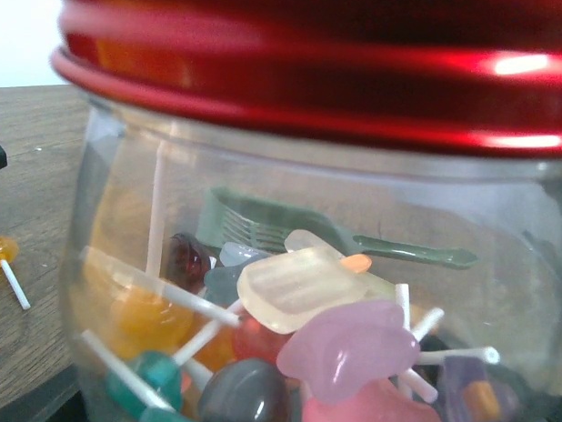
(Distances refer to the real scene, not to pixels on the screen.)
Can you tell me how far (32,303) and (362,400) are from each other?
0.147m

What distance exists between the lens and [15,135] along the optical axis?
0.980 ft

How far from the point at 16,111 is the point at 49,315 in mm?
301

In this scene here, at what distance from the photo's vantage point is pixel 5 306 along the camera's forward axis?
144 mm

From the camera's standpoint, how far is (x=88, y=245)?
194 millimetres

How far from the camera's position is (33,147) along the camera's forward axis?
285 mm

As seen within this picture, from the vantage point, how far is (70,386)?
0.198 ft

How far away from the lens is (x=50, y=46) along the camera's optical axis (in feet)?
1.634

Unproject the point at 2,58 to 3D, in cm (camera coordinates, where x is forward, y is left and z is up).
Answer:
(44.2, 34.7, 18.9)

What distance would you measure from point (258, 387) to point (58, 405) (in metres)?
0.032

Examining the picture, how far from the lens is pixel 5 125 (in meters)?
0.314

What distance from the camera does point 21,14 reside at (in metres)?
0.445

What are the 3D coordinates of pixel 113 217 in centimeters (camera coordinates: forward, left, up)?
(21.7, 10.3, -0.4)

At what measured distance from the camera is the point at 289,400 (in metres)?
0.066

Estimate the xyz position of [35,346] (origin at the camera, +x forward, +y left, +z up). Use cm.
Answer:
(13.1, 9.2, -5.1)

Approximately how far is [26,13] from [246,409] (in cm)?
57.8
